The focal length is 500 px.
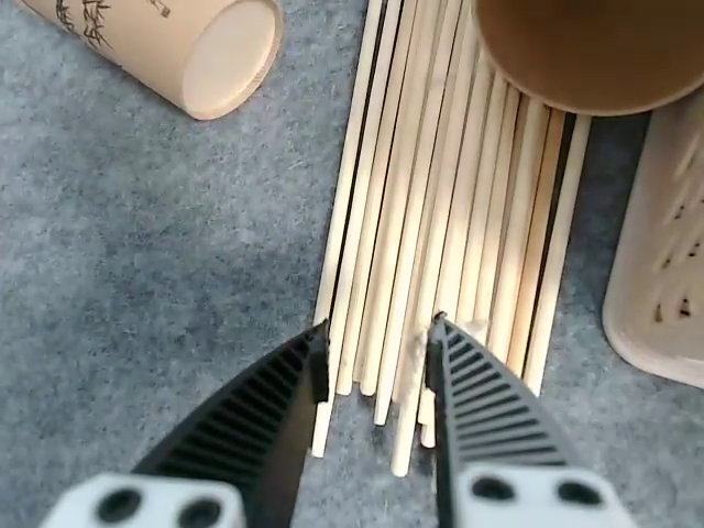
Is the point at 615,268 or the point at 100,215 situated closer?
the point at 615,268

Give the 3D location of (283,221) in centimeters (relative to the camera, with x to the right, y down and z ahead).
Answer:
(-2.7, -1.7, 19.6)

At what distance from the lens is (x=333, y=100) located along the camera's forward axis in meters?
0.203

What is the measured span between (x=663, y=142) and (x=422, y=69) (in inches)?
3.63

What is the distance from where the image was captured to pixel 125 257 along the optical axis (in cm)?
20.2

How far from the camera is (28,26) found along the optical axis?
23.5cm

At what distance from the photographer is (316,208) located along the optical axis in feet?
0.640

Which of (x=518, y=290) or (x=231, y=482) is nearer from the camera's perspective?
(x=231, y=482)

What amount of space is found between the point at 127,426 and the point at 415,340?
0.113m

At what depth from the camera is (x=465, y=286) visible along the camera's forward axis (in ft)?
0.585

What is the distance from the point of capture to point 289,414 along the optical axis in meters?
0.101

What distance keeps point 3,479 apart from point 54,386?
40 millimetres

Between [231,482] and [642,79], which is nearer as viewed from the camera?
[231,482]

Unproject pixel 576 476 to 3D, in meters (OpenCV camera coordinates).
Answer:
(0.034, 0.032, 0.076)

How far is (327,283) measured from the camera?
0.187 meters

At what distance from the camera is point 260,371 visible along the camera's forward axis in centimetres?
11.1

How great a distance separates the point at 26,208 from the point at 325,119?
13.4 centimetres

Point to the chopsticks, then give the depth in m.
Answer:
(440, 220), 0.184 m
